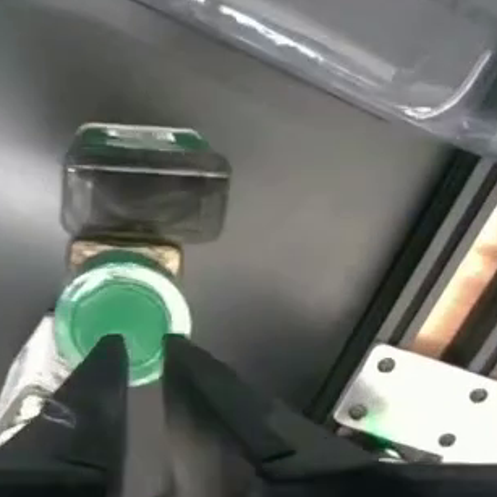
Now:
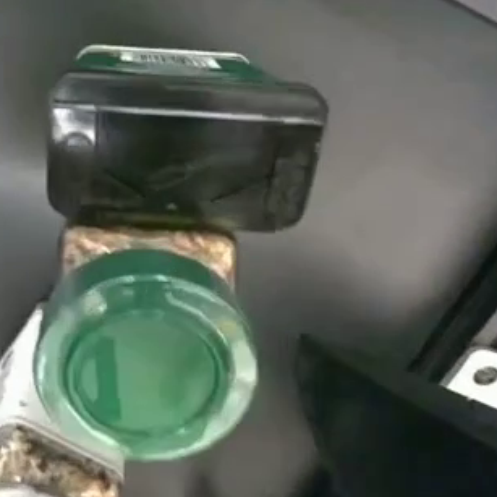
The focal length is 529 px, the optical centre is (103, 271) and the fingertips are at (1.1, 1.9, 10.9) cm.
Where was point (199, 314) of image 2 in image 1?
[156, 286]
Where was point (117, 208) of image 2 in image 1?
[105, 228]
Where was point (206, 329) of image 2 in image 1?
[161, 295]
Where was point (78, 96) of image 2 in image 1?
[81, 160]
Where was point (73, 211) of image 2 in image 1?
[77, 231]
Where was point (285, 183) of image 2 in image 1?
[208, 213]
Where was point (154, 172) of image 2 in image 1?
[127, 206]
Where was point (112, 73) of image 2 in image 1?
[102, 146]
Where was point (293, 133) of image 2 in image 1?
[211, 182]
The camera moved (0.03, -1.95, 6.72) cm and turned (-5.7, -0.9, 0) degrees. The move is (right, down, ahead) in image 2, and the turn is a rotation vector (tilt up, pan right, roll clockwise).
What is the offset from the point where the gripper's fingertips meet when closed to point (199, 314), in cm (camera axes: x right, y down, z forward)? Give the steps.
Match in image 1: (156, 286)
Lens distortion: small
Without the rotation = (156, 286) rotated by (5.7, 0.9, 0) degrees = (165, 233)
Parallax in y = 233 - 314 = -81 px
Pixels from centre = 233 - 271 = -38 px
Depth = (focal length * move down - pixels from centre * move ahead) / parallax = (529 * (-1.95) - (-38) * 6.72) / (-81) = (-1031.55 - (-255.36)) / (-81) = -776.19 / (-81) = 9.6 cm
Right of the camera = (x - centre x) * depth / focal length = (199 - 103) * 9.6 / 529 = 1.7 cm
Down from the camera = (y - centre y) * depth / focal length = (314 - 271) * 9.6 / 529 = 0.8 cm
Offset = (right, down, depth) - fingertips = (1.7, 0.8, 9.6) - (1.1, 1.9, 10.9) = (0.6, -1.1, -1.3) cm
Would closing now pinch that exact spot? maybe
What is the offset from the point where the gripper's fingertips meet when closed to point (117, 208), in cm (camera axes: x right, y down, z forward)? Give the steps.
Match in image 1: (105, 228)
Lens distortion: small
Without the rotation = (105, 228) rotated by (5.7, 0.9, 0) degrees = (113, 174)
Parallax in y = 174 - 208 = -34 px
Pixels from centre = 174 - 271 = -97 px
Depth = (focal length * move down - pixels from centre * move ahead) / parallax = (529 * (-1.95) - (-97) * 6.72) / (-34) = (-1031.55 - (-651.84)) / (-34) = -379.71 / (-34) = 11.2 cm
Right of the camera = (x - centre x) * depth / focal length = (117 - 103) * 11.2 / 529 = 0.3 cm
Down from the camera = (y - centre y) * depth / focal length = (208 - 271) * 11.2 / 529 = -1.3 cm
Offset = (right, down, depth) - fingertips = (0.3, -1.3, 11.2) - (1.1, 1.9, 10.9) = (-0.8, -3.2, 0.3) cm
Would closing now pinch that exact spot? no
